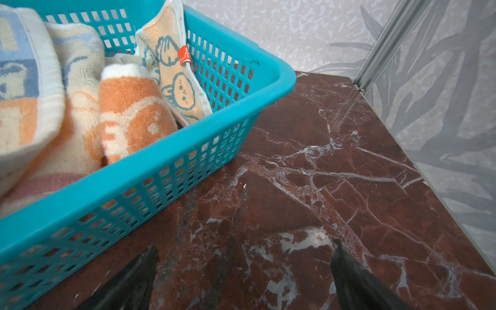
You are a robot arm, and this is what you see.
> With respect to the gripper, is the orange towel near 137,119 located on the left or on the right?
Left for the orange towel near 137,119.
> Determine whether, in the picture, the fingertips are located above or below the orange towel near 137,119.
In the picture, the fingertips are below the orange towel near 137,119.
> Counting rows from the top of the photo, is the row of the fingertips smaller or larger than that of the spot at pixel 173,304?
The row number is smaller for the fingertips.
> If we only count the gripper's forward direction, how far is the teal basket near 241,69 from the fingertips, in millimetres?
Around 136 mm to go.
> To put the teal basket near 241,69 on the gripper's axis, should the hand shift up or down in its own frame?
In the gripper frame, the vertical direction toward the teal basket near 241,69 is up.
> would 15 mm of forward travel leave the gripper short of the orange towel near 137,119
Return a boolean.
True
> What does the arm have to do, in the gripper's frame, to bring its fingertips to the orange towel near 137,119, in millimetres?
Shift 58 mm to the left, 60 mm up and 36 mm forward.
